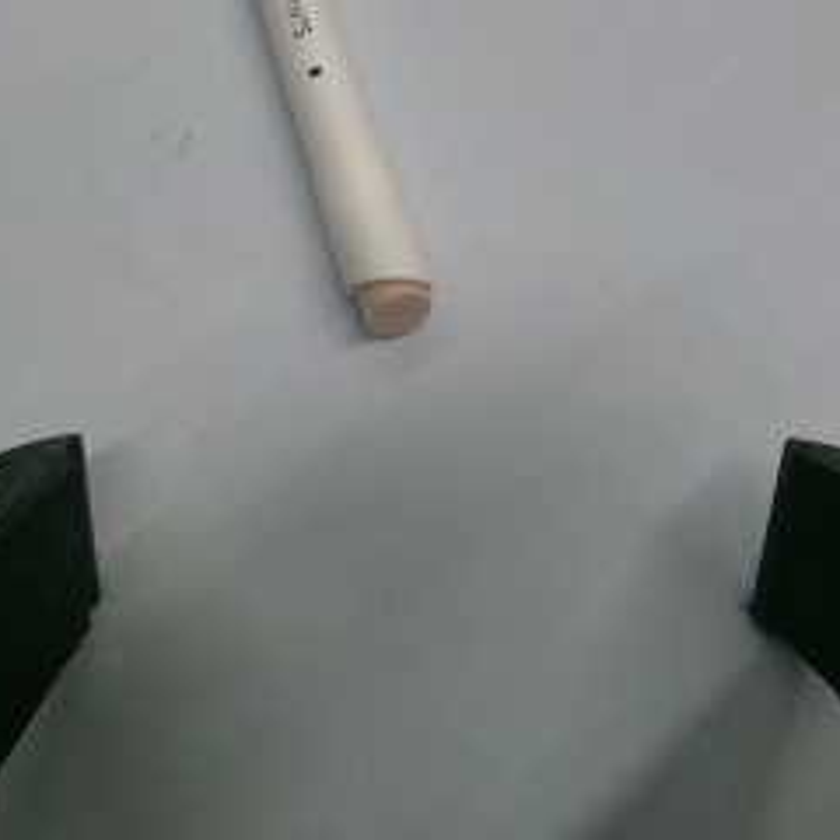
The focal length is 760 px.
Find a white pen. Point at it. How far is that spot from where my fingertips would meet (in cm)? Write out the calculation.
Where the fingertips would meet: at (425, 470), depth ≈ 11.4 cm
White pen: at (372, 239), depth ≈ 11.3 cm
Forward = object depth - fingertip depth = 11.3 - 11.4 = -0.1 cm
Right of the fingertips ≈ -0.8 cm
Down from the fingertips ≈ -3.4 cm
Distance = √(forward² + right² + down²) = √((-0.1)² + (-0.8)² + (-3.4)²) = 3.5 cm
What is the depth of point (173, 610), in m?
0.100
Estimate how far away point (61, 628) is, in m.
0.081
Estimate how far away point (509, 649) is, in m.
0.098
